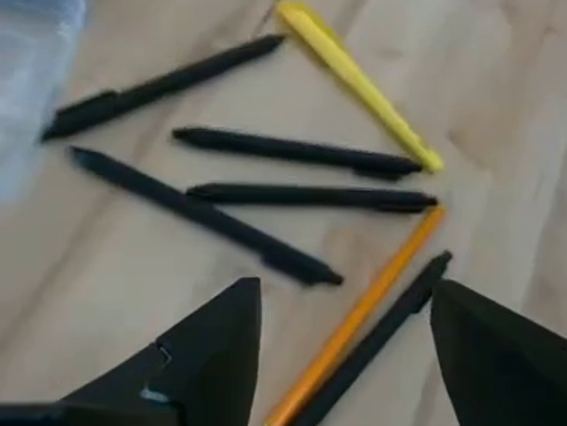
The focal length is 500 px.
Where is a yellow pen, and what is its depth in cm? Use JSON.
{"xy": [299, 16], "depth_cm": 33.8}
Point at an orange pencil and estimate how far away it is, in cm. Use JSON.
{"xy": [330, 355], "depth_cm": 27.6}
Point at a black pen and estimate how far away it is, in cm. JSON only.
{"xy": [103, 107], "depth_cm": 26.7}
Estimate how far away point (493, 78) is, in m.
0.413
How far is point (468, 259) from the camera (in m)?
0.339
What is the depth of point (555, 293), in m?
0.358
